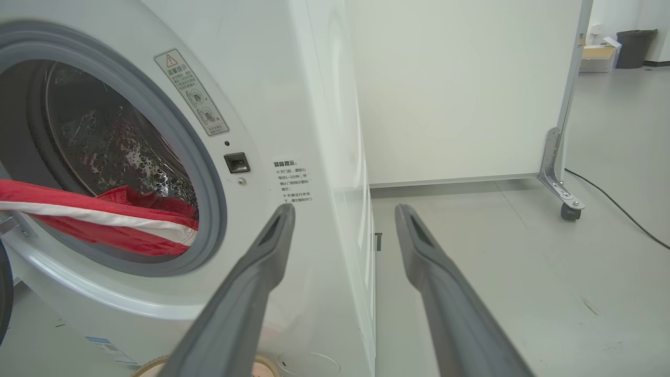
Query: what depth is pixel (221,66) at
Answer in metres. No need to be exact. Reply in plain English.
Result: Pixel (221,66) sits 0.20m from the camera.
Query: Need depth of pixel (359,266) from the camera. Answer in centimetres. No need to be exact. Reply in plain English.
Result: The depth of pixel (359,266) is 36cm.
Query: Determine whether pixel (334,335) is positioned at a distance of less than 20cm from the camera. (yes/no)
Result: no
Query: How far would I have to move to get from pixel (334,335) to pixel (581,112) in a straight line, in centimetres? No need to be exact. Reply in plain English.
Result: The vector from pixel (334,335) to pixel (581,112) has a length of 183cm.
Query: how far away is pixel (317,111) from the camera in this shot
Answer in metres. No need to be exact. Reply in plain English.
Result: In this image, the depth of pixel (317,111) is roughly 0.21m.
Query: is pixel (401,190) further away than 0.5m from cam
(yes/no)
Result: yes
